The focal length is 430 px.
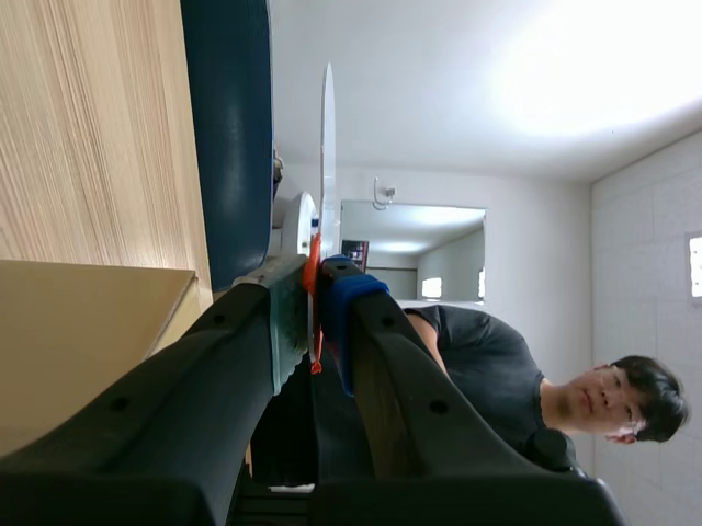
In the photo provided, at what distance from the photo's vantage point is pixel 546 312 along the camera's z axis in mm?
2523

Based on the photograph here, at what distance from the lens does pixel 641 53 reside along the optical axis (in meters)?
1.442

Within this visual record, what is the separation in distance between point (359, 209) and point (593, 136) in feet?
4.310

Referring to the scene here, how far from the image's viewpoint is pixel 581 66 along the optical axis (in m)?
1.538

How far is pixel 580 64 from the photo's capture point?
1.524m

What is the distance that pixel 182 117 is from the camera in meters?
0.451

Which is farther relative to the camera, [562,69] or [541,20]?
[562,69]

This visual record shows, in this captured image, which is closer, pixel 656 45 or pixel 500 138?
pixel 656 45

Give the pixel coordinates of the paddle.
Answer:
[326,164]

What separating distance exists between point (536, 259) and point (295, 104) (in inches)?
64.71

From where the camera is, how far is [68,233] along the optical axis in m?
0.271

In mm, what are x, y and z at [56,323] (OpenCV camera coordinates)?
(-125, 26, 176)

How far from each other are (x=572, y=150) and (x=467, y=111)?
0.704 m

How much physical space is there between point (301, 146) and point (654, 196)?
1.858 m

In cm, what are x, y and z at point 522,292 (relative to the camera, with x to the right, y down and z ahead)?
(97.8, 18.8, 253.8)

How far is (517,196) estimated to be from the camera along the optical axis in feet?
8.542

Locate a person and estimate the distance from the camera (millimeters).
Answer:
[516,384], 1046 millimeters

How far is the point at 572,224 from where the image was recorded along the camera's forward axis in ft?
8.494

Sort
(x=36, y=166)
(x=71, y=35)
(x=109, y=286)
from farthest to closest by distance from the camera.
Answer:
(x=71, y=35), (x=36, y=166), (x=109, y=286)
